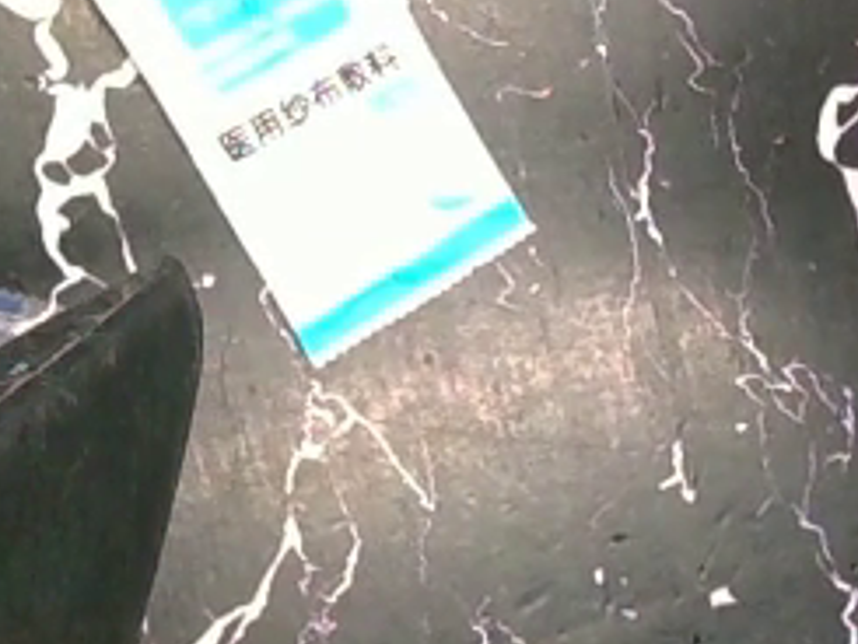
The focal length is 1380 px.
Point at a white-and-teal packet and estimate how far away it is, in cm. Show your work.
Location: (302, 113)
Edges: (194, 166), (423, 31)
Size in the image = sqrt((423 - 194)^2 + (166 - 31)^2) = 266 px
Physical size ≈ 5.9 cm
Distance = focal length * physical size / size in the image = 1380 * 5.9 / 266 = 30.6 cm
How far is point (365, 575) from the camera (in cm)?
31.3
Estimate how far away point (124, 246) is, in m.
0.295
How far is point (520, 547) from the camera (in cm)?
32.6
